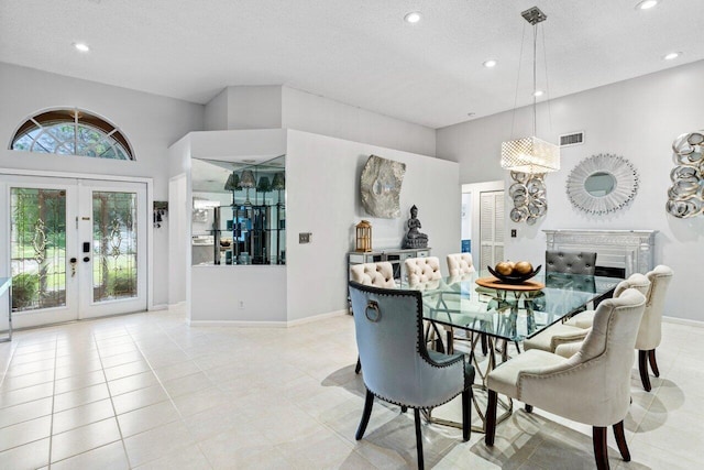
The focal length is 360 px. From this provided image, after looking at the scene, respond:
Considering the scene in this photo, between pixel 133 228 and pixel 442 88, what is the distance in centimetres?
503

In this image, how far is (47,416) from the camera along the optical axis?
98.7 inches

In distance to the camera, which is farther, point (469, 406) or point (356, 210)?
point (356, 210)

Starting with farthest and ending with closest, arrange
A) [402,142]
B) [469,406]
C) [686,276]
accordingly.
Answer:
[402,142], [686,276], [469,406]

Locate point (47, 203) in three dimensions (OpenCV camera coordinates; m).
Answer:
(-3.98, -0.42, 4.74)

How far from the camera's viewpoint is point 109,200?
205 inches

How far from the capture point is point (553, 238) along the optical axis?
18.4 ft

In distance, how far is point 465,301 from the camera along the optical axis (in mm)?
2820

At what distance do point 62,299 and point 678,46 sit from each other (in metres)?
8.18

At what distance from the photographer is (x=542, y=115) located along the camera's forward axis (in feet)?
19.3

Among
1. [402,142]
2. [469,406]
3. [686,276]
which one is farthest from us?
[402,142]

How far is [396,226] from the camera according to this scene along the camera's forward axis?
19.6ft

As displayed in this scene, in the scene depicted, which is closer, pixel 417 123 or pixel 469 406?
pixel 469 406

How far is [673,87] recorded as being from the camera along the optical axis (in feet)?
15.2

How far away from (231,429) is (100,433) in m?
0.83

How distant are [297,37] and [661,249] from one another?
525 centimetres

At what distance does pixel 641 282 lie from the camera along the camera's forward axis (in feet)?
7.78

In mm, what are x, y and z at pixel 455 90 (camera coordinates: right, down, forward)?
(1552, -2151, 5398)

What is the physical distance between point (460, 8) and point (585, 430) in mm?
3492

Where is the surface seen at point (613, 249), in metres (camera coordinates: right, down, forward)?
(3.61, 0.20, 5.00)

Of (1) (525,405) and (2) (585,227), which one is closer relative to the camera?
(1) (525,405)

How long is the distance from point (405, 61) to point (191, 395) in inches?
164

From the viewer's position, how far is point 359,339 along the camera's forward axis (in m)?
2.16
